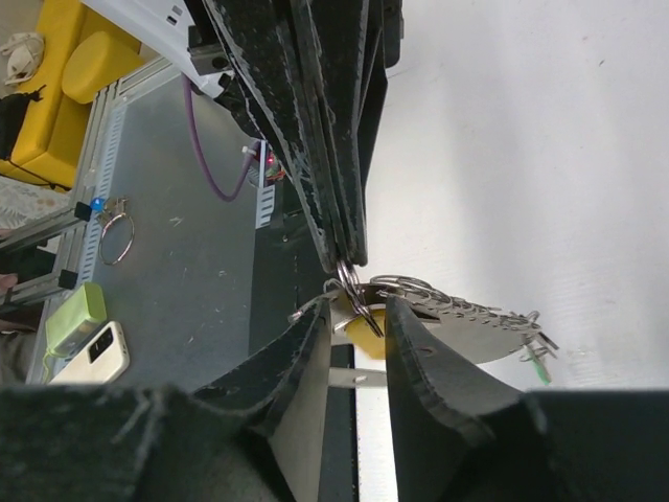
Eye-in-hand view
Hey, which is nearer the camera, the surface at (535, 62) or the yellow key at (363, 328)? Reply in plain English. Depth-wise, of the surface at (535, 62) and the yellow key at (363, 328), the nearer is the yellow key at (363, 328).
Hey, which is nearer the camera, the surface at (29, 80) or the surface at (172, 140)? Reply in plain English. Depth-wise, of the surface at (29, 80) and the surface at (172, 140), the nearer is the surface at (172, 140).
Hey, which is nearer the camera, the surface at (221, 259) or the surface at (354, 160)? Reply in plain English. Depth-wise, of the surface at (221, 259) and the surface at (354, 160), the nearer is the surface at (354, 160).
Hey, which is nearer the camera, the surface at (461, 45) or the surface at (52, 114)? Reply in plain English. Depth-wise, of the surface at (461, 45) and the surface at (52, 114), the nearer is the surface at (461, 45).
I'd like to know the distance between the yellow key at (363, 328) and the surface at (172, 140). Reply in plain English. The distance of the yellow key at (363, 328) from the surface at (172, 140) is about 66.6cm.
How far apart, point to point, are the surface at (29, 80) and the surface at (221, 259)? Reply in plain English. As the crow flies, the surface at (29, 80) to the surface at (221, 259) is 252.5cm.
